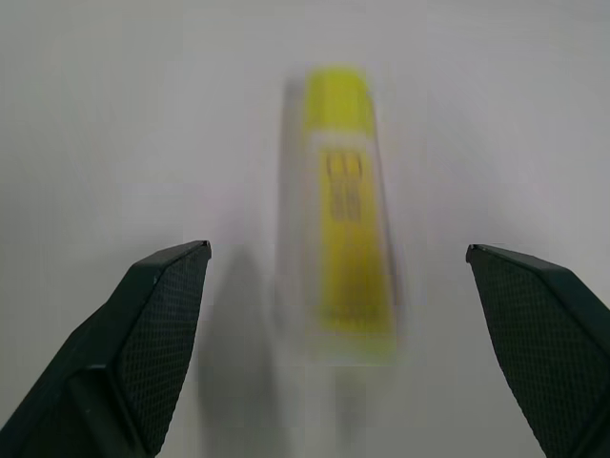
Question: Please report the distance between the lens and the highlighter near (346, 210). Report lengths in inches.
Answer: 5.0 inches

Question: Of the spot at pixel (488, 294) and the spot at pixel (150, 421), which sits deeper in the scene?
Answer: the spot at pixel (488, 294)

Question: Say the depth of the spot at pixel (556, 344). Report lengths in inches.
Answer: 2.6 inches

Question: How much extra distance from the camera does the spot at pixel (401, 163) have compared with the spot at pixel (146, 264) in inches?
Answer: 2.9 inches

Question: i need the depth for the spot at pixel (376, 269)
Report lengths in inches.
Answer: 4.6 inches

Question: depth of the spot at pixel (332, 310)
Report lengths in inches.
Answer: 4.4 inches

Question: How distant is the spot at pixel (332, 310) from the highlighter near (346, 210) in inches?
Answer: 1.4 inches

